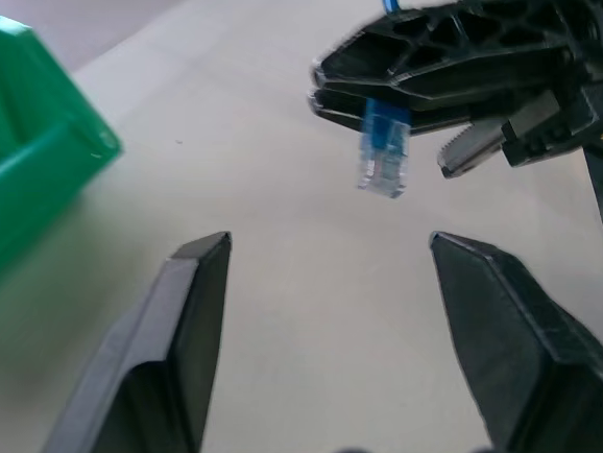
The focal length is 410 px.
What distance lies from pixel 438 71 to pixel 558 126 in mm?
49

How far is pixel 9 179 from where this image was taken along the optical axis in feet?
0.531

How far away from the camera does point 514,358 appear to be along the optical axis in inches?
2.67

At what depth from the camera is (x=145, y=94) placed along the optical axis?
0.279 m

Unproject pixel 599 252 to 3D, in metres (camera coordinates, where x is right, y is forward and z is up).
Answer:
(0.203, 0.278, -0.017)

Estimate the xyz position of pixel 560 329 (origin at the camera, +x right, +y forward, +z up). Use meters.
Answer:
(0.041, 0.064, -0.016)

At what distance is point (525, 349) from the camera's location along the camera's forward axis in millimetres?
66

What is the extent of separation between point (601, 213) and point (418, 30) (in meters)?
0.282

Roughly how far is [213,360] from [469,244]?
0.058 meters

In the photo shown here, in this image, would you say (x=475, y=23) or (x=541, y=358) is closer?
(x=541, y=358)

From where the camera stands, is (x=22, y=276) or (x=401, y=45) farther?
(x=22, y=276)

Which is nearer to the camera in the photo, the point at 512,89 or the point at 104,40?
the point at 512,89

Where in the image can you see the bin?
(18, 146)

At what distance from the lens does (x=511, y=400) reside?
69 mm

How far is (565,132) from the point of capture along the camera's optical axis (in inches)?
4.87

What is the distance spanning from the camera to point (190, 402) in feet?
0.222

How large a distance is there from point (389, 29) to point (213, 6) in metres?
0.318

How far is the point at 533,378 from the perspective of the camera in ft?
0.209
